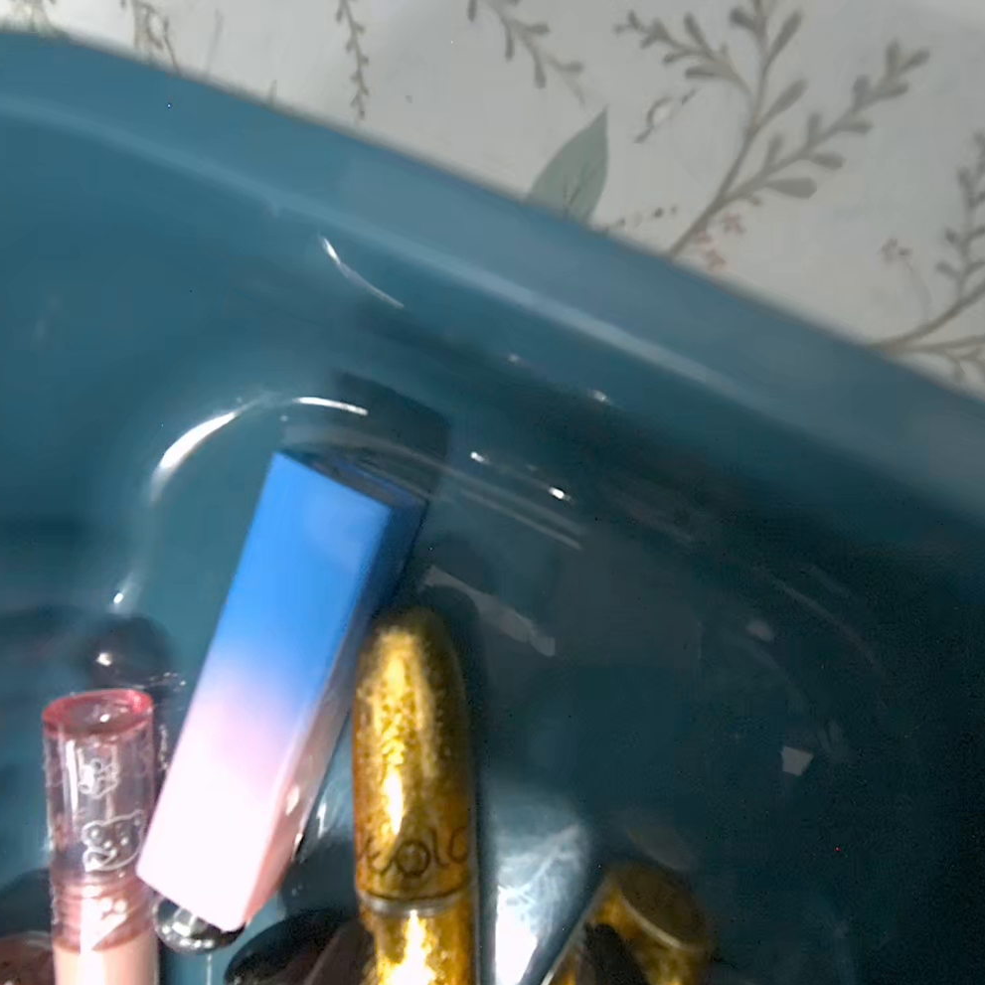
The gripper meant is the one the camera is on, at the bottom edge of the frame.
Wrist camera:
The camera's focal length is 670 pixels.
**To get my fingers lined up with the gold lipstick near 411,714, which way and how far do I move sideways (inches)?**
0.4 to the left

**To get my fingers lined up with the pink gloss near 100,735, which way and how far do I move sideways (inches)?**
2.5 to the left

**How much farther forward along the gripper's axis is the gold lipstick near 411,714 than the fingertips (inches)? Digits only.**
0.6

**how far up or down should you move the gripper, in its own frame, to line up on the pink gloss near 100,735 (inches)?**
0.7 up

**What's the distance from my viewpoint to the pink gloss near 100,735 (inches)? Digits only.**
4.3

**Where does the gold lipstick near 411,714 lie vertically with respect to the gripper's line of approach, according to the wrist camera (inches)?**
1.2 up

